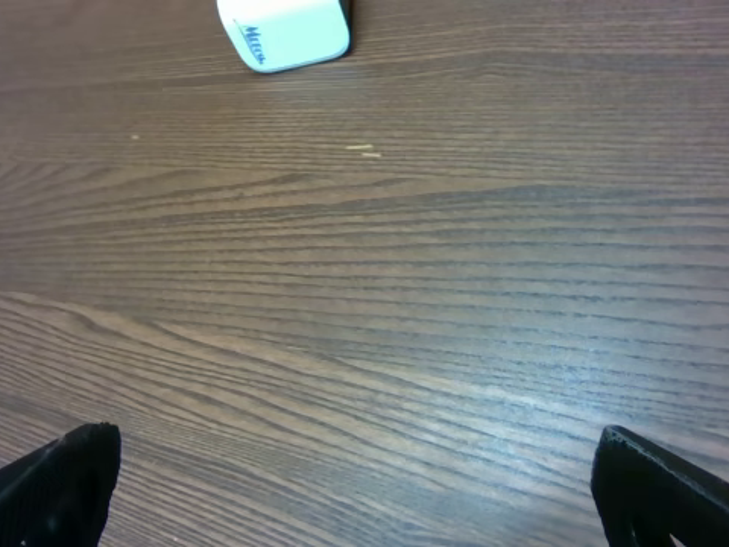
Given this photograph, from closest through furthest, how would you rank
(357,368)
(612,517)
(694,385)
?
1. (612,517)
2. (694,385)
3. (357,368)

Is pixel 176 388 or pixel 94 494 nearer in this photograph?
pixel 94 494

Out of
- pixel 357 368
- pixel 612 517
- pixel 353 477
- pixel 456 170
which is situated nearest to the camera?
pixel 612 517

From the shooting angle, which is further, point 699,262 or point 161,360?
point 161,360

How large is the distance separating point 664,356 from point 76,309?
379mm

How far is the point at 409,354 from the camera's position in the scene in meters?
0.273

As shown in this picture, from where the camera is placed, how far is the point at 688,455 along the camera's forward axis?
219mm

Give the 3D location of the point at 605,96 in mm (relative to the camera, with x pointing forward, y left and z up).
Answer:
(298, -145, 106)

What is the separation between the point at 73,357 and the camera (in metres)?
0.344

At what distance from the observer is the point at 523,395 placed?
248 millimetres

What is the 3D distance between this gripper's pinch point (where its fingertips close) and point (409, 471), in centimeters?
17.1

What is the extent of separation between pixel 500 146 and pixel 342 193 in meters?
0.104

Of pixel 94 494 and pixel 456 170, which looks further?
pixel 456 170

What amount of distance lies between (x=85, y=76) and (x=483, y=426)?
484 mm

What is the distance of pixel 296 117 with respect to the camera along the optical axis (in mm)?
367

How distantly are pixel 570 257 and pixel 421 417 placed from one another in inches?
4.60

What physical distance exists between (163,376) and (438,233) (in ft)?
0.648

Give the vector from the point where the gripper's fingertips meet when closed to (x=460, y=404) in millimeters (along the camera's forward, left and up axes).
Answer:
(161, -52, -33)

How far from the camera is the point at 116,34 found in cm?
48.5

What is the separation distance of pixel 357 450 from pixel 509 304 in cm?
11.3

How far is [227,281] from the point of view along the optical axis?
1.080 ft

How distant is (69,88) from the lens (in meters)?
0.474

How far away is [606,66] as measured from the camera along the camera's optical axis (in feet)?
1.002

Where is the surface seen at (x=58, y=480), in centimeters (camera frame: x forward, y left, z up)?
(7.7, 4.9, -3.3)

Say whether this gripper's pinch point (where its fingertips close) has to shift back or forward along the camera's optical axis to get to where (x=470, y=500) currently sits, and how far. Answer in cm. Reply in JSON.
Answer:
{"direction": "forward", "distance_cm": 14.3}

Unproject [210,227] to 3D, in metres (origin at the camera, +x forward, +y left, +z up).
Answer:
(0.351, 0.111, 0.033)

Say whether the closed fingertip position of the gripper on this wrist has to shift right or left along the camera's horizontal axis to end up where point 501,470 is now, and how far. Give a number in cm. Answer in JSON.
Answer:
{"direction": "right", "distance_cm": 6.9}
